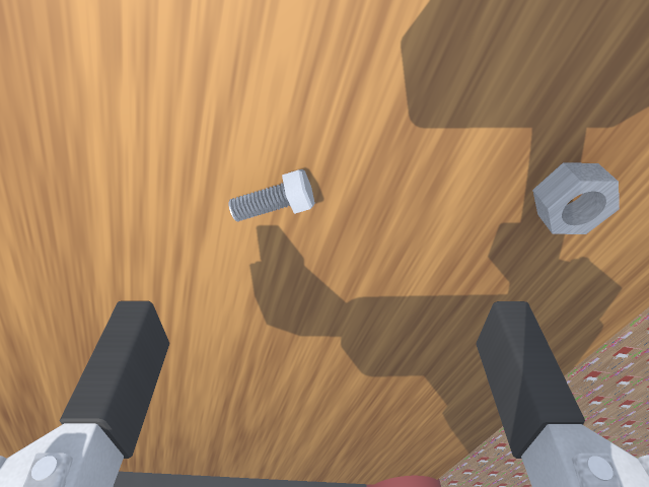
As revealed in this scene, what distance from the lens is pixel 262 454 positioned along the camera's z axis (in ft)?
1.335

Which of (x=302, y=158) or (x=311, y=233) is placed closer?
(x=302, y=158)

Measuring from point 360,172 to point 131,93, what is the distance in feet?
0.349

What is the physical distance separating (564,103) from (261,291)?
0.613ft

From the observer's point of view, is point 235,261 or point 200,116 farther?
point 235,261

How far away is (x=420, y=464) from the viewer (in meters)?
0.446

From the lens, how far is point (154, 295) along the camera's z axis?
24.8 cm

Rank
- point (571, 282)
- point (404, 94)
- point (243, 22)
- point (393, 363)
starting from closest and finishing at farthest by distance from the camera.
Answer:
point (243, 22) → point (404, 94) → point (571, 282) → point (393, 363)

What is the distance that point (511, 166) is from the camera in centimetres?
20.1

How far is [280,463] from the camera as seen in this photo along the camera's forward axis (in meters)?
0.424

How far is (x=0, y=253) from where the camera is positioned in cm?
22.0

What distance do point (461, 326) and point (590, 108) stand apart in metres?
0.159

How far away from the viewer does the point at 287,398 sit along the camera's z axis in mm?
338

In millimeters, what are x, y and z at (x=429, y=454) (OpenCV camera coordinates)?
(111, 223, 429)

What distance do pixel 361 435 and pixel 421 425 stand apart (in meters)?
0.058

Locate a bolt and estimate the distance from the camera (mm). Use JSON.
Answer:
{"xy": [275, 198], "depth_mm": 189}

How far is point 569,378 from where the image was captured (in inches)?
73.36

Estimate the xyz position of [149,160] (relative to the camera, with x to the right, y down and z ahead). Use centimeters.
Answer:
(-8.1, -3.8, 18.9)

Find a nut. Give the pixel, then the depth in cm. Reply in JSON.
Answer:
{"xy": [582, 207], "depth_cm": 21.2}
